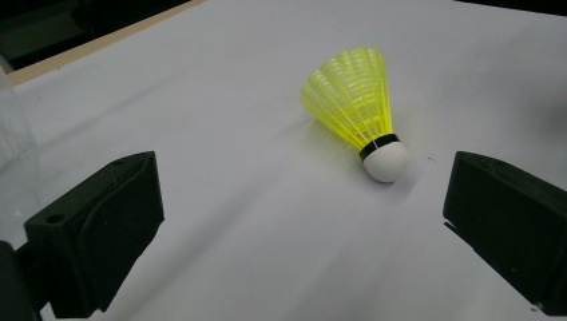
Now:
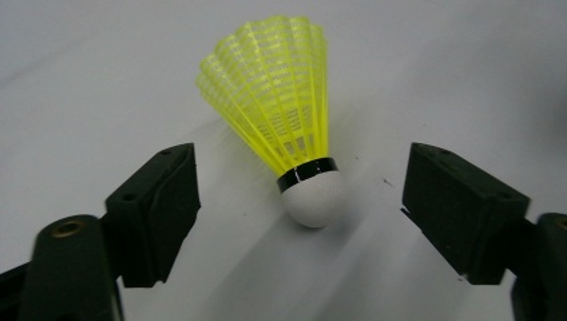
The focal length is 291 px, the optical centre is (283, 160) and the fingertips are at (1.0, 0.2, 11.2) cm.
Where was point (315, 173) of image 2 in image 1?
[388, 142]
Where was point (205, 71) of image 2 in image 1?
[311, 81]
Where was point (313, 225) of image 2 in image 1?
[386, 180]
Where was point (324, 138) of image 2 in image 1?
[390, 122]
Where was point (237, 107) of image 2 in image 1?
[334, 103]
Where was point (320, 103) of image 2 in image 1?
[386, 101]
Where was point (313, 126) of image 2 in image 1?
[384, 114]
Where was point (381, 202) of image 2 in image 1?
[429, 170]
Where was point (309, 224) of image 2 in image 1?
[383, 179]
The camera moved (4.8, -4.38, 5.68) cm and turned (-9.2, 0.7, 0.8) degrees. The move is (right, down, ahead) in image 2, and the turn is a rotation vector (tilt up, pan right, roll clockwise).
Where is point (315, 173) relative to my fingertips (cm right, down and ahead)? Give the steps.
Same point in image 1: (388, 142)
Lens distortion: small
With the camera's turn undone = (388, 142) rotated by (9.2, -0.7, -0.8) degrees = (386, 93)
Parallax in y = 93 - 173 = -80 px
Pixels from centre = 93 - 160 = -67 px
Depth = (focal length * move down - pixels from centre * move ahead) / parallax = (291 * (-4.38) - (-67) * 5.68) / (-80) = (-1274.58 - (-380.56)) / (-80) = -894.02 / (-80) = 11.2 cm
Right of the camera = (x - centre x) * depth / focal length = (315 - 283) * 11.2 / 291 = 1.2 cm
Down from the camera = (y - centre y) * depth / focal length = (173 - 160) * 11.2 / 291 = 0.5 cm
From the fingertips = (right, down, depth) - fingertips = (1.2, 0.5, 11.2) - (1.0, 0.2, 11.2) = (0.2, 0.3, 0.0) cm
Between the fingers? yes
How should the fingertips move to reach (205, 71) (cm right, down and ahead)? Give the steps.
Same point in image 1: (311, 81)
Lens distortion: small
With the camera's turn undone = (311, 81) rotated by (9.2, -0.7, -0.8) degrees = (307, 28)
Parallax in x = 307 - 205 = 102 px
Pixels from centre = 307 - 283 = 24 px
Depth = (focal length * move right - pixels from centre * move ahead) / parallax = (291 * 4.8 - 24 * 5.68) / 102 = (1396.8 - 136.32) / 102 = 1260.48 / 102 = 12.4 cm
Right of the camera = (x - centre x) * depth / focal length = (205 - 283) * 12.4 / 291 = -3.3 cm
Down from the camera = (y - centre y) * depth / focal length = (71 - 160) * 12.4 / 291 = -3.8 cm
From the fingertips = (right, down, depth) - fingertips = (-3.3, -3.8, 12.4) - (1.0, 0.2, 11.2) = (-4.3, -4.0, 1.2) cm
Between the fingers? no
